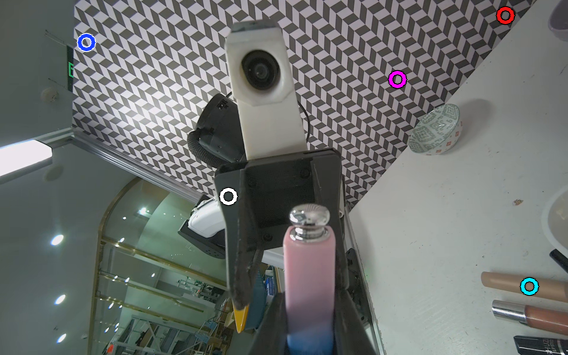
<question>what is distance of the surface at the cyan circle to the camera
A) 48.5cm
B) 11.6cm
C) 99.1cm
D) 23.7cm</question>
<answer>D)</answer>
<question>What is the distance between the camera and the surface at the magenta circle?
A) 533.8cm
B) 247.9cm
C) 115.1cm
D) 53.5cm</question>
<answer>D)</answer>
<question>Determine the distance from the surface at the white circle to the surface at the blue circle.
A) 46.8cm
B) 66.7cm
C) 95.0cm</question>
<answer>B)</answer>
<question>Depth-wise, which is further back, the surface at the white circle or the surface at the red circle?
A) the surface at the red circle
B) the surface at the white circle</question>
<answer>A)</answer>
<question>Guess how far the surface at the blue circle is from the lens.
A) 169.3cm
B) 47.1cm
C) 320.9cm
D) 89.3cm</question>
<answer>B)</answer>
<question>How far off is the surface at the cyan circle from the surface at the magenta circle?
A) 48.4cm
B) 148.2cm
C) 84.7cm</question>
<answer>A)</answer>
